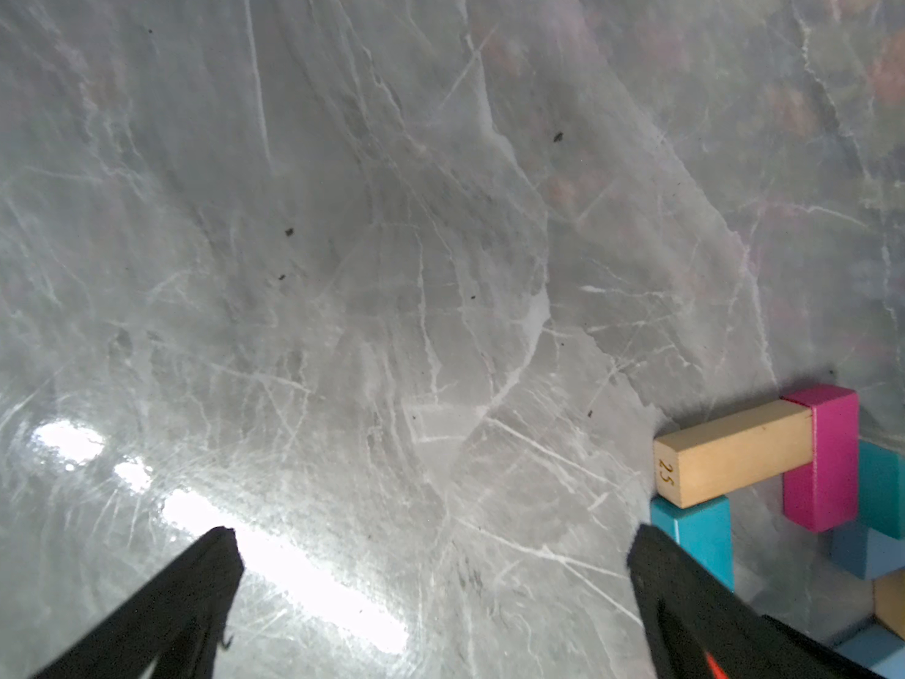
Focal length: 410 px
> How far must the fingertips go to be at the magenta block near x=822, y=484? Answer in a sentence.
The Euclidean distance from the gripper fingertips to the magenta block near x=822, y=484 is 20.3 cm.
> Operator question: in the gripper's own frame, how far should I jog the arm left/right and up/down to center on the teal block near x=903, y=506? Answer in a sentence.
The alignment correction needed for the teal block near x=903, y=506 in gripper coordinates is 20.9 cm to the right and 7.0 cm down.
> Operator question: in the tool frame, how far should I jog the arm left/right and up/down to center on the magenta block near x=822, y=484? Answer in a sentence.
The in-plane displacement from the gripper axis to the magenta block near x=822, y=484 amounts to 17.7 cm to the right and 6.6 cm down.
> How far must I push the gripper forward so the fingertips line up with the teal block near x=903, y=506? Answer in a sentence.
For the fingertips to be even with the teal block near x=903, y=506, the arm must advance 6.7 cm.
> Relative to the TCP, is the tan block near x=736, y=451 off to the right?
yes
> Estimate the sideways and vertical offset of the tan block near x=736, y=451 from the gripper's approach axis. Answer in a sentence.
The alignment correction needed for the tan block near x=736, y=451 in gripper coordinates is 12.6 cm to the right and 4.2 cm down.
